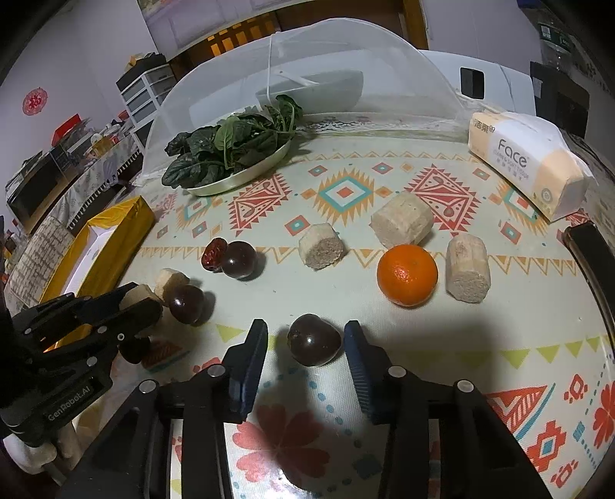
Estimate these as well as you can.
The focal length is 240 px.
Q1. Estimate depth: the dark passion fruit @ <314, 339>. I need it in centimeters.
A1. 11.0

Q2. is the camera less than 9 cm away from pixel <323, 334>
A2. No.

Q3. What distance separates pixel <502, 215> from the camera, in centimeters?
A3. 14.8

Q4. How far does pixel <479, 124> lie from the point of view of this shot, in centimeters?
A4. 16.8

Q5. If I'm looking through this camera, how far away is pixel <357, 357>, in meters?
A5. 0.089

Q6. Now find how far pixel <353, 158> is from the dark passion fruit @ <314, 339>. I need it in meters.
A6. 0.218

